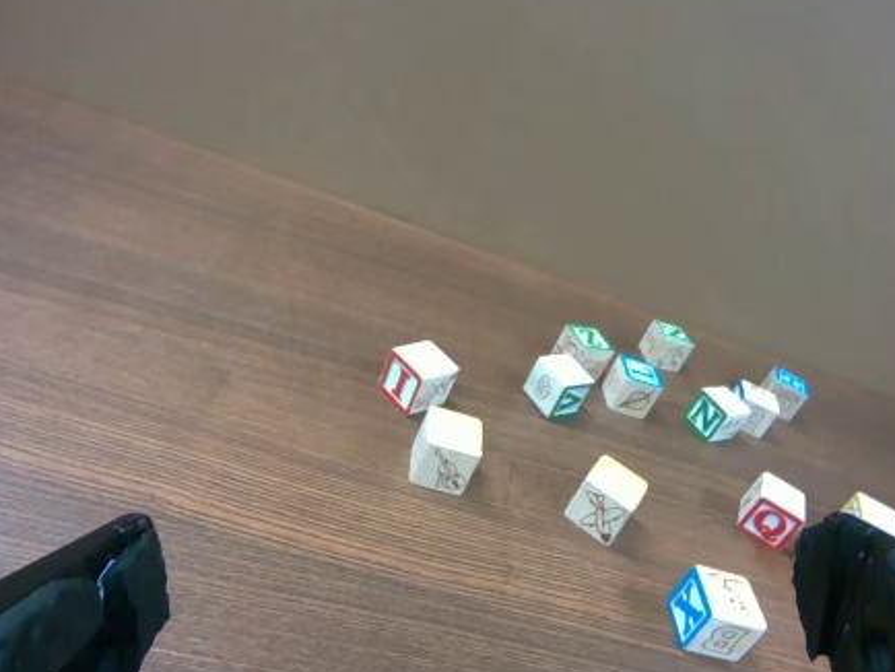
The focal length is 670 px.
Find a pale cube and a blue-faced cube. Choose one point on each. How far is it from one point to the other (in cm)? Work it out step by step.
Pale cube: at (611, 489), depth ≈ 36.0 cm
Blue-faced cube: at (718, 617), depth ≈ 31.1 cm
Gap across the image ≈ 6.3 cm
Depth gap = 36.0 - 31.1 = 4.9 cm
Total distance = sqrt(gap across the image^2 + depth gap^2) = sqrt(6.3^2 + 4.9^2) = 8.0 cm
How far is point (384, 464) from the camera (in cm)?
35.2
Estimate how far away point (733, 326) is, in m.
0.683
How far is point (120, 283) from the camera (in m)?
0.393
